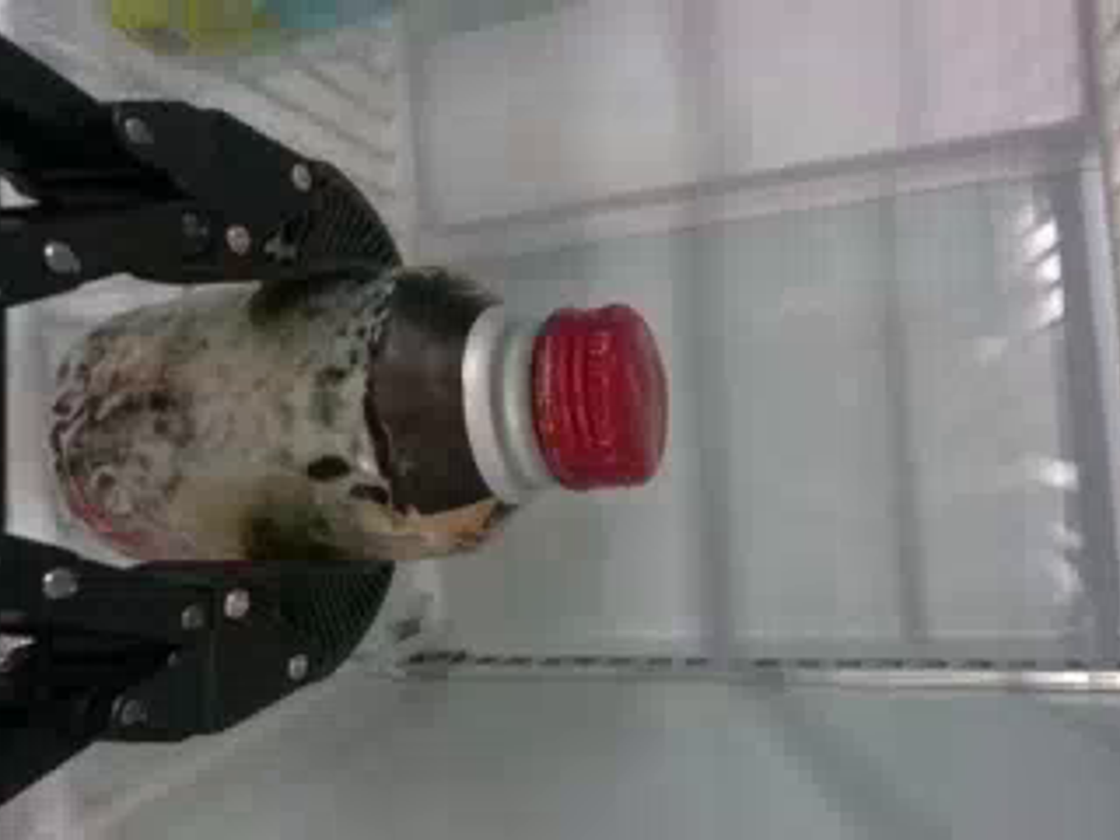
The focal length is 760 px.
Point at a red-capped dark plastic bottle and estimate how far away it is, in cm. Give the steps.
Pixel: (302, 421)
Opposite edges: (358, 281), (358, 558)
Size in the image = 558 - 281 = 277 px
Real size ≈ 5.2 cm
Depth = focal length · real size / size in the image = 760 · 5.2 / 277 = 14.3 cm
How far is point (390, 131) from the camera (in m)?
0.333
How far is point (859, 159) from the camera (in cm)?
29.3
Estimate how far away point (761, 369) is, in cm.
31.7
